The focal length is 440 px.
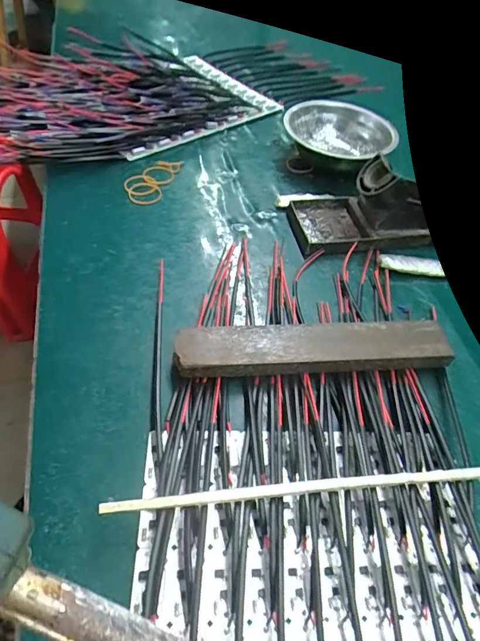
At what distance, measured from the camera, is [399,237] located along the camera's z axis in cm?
41.5

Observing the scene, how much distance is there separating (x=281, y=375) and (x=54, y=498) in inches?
6.46

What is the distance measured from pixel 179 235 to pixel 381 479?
0.891 feet

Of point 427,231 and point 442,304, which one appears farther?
point 427,231

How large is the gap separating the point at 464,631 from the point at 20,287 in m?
1.034

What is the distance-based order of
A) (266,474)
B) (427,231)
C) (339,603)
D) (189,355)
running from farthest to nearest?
(427,231)
(189,355)
(266,474)
(339,603)

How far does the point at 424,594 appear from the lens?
0.772 feet

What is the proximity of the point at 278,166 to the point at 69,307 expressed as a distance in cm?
29.0

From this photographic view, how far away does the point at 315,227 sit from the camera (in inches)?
16.94

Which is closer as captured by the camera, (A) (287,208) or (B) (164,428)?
(B) (164,428)

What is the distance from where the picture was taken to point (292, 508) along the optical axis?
0.260 m

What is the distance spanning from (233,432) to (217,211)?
24.0cm

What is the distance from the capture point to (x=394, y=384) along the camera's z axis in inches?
12.52

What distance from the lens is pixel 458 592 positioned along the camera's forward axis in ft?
0.779

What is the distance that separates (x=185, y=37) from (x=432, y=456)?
2.591ft

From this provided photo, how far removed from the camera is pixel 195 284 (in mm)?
373

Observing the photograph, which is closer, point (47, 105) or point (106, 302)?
point (106, 302)

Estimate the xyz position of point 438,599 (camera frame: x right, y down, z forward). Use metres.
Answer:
(0.106, 0.149, 0.235)

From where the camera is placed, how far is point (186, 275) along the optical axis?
379 millimetres

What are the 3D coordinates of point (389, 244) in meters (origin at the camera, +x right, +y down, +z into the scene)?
(0.142, -0.073, 0.417)

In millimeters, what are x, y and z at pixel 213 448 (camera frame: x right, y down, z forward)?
(-17, 81, 279)

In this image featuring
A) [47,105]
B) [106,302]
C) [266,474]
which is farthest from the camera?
[47,105]

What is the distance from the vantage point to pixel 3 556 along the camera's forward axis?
0.125 metres
